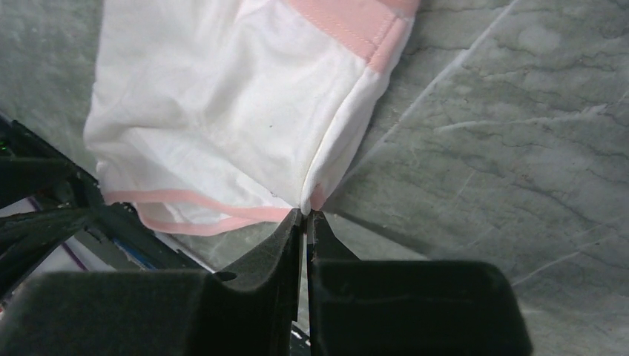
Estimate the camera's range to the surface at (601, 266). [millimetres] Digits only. 107
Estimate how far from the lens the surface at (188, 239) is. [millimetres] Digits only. 249
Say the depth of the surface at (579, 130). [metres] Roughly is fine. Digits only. 0.09
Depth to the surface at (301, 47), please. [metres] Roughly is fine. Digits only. 0.13
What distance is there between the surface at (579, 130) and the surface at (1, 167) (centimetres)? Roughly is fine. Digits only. 29
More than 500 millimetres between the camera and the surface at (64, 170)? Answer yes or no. No.
